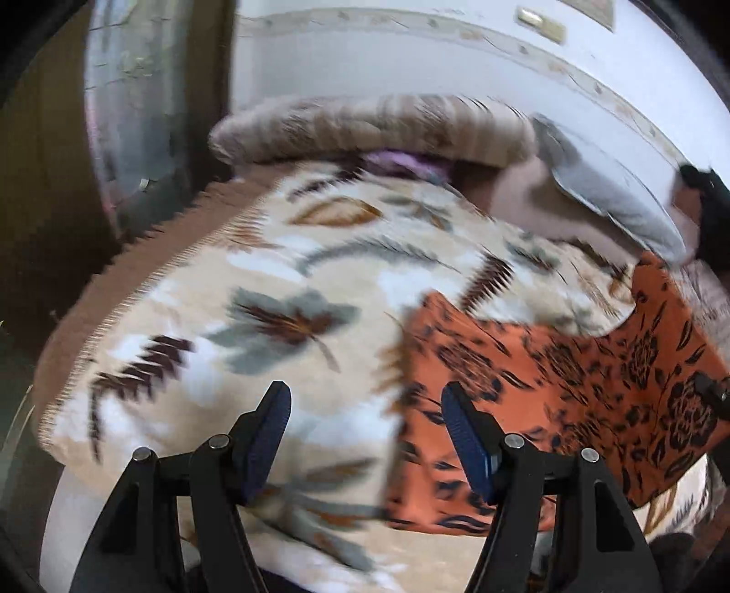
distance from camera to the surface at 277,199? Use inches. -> 19.5
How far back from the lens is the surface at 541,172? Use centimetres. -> 54.9
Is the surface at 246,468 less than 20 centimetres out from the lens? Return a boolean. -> true
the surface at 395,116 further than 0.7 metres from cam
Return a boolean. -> false
